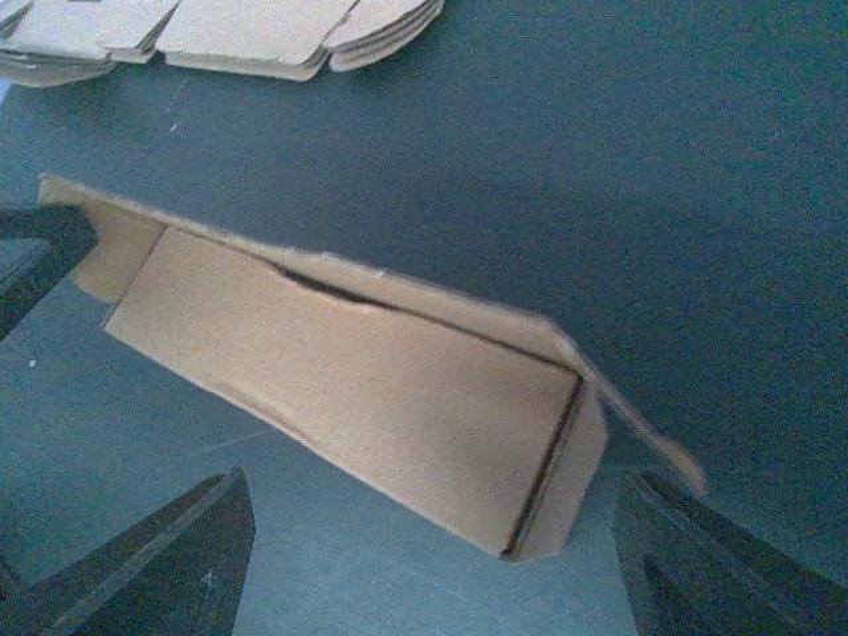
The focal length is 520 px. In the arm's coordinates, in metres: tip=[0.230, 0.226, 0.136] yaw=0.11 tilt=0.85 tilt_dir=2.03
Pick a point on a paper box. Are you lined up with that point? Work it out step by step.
Paper box: at (455, 400)
Spot straight below the gripper: (486, 499)
Offset right in the image ≈ -0.007 m
Offset up in the image ≈ 0.025 m
Image right, in the arm's axes = (cos(yaw), sin(yaw)) = (cos(0.11), sin(0.11)) = (0.994, 0.110)
Image up, in the arm's axes = (-sin(yaw), cos(yaw)) = (-0.110, 0.994)
Move = offset right · image right + offset up · image up = -0.007 · (0.994, 0.110) + 0.025 · (-0.110, 0.994) = (-0.010, 0.024) m
Goal = tip + move = (0.230, 0.226) + (-0.010, 0.024) = (0.220, 0.250) m
Length of the move = √((-0.010)² + 0.024²) = 0.026 m
Lined up (within 0.02 m)? 0.026 ≥ 0.02, so no
